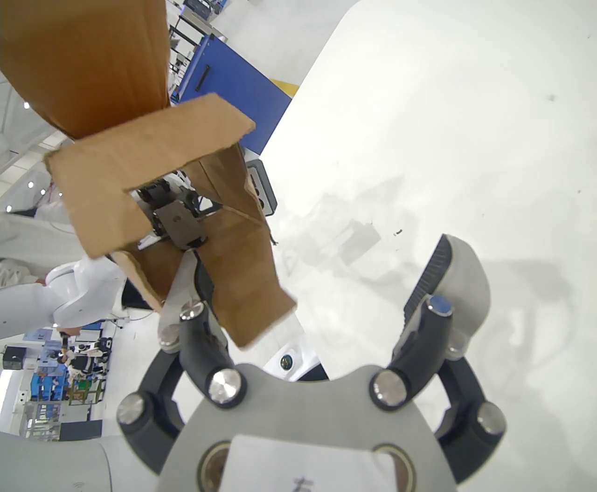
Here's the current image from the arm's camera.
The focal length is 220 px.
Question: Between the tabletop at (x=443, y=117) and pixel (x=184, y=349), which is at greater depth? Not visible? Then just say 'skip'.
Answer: the tabletop at (x=443, y=117)

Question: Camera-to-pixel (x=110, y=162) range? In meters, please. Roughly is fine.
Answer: 0.09 meters

